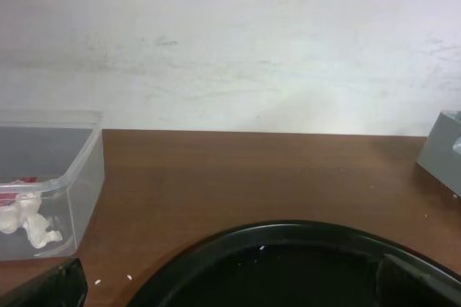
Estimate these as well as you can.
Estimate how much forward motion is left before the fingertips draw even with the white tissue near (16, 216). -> 5.9 in.
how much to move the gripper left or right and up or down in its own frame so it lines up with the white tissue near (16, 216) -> Left: 7.7 in and down: 3.4 in.
